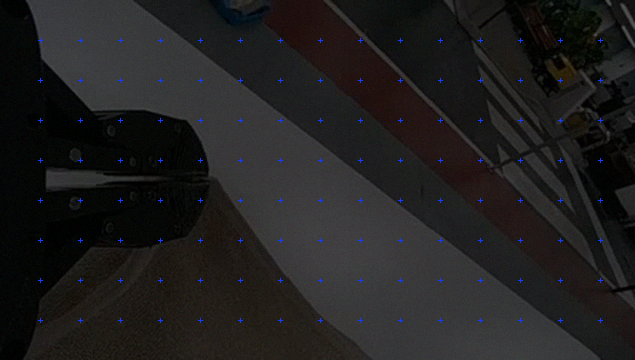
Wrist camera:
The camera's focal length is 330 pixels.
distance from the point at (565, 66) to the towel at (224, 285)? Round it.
About 9.5 m

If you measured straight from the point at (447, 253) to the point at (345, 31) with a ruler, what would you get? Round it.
About 2.4 m

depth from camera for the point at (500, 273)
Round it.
About 2.4 m

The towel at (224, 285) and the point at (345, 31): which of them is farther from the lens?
The point at (345, 31)

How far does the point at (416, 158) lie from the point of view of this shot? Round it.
About 2.3 m

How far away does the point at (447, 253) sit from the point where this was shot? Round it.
About 0.5 m

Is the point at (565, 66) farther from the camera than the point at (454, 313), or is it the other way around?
The point at (565, 66)

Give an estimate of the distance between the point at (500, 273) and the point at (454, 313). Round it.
About 2.4 m

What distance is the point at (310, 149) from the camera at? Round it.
About 0.4 m

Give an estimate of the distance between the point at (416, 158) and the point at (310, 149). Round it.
About 2.1 m

